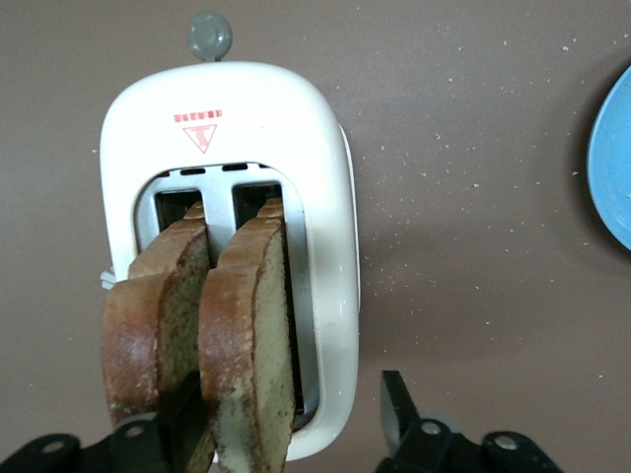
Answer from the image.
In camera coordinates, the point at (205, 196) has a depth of 19.4 cm.
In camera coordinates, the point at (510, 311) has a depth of 35.3 cm.
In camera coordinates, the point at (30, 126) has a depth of 35.5 cm.
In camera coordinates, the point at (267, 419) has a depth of 13.7 cm.
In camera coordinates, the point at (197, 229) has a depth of 19.0 cm.
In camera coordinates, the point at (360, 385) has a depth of 37.9 cm.
